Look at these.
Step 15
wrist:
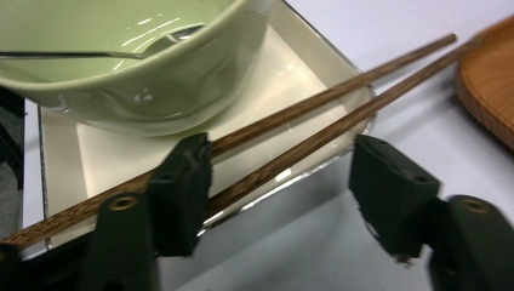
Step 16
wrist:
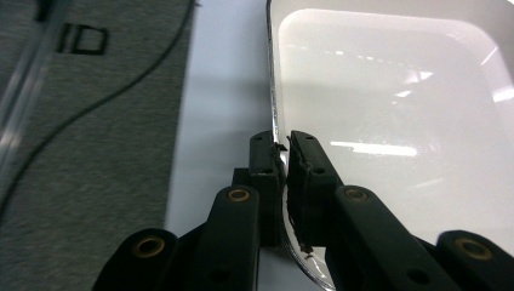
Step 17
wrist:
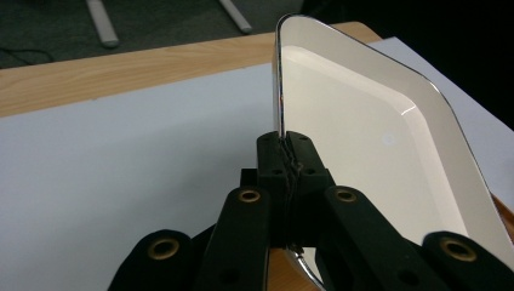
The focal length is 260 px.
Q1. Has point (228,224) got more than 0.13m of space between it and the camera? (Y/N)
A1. N.

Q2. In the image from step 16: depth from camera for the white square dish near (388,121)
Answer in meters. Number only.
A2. 0.120

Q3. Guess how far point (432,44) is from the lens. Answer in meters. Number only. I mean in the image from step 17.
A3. 0.998

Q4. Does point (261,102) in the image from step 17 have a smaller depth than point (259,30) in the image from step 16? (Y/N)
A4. N.

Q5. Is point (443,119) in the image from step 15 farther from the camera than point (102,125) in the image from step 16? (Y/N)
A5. N.

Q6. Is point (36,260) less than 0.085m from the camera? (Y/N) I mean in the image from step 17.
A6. N.

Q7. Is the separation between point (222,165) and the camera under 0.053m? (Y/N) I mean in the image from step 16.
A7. N.

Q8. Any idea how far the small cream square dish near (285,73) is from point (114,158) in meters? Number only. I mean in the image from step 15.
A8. 0.103

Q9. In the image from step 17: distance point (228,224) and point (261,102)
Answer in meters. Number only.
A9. 0.303

